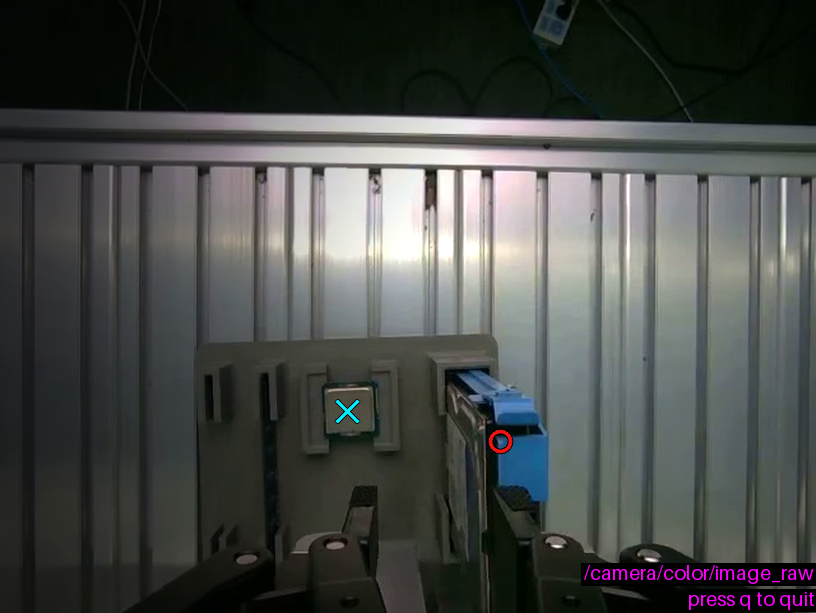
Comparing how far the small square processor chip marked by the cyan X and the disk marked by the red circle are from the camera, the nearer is the disk.
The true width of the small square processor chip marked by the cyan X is 3.6 centimetres.
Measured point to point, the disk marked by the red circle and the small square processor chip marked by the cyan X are 15.7 centimetres apart.
